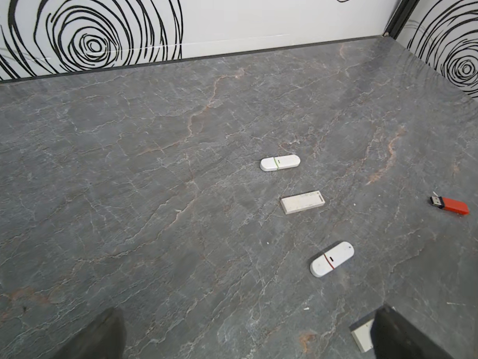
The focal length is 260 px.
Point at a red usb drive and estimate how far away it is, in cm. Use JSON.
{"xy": [448, 204], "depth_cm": 37.4}
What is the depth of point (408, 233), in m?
0.340
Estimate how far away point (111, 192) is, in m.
0.295
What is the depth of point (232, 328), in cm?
24.1
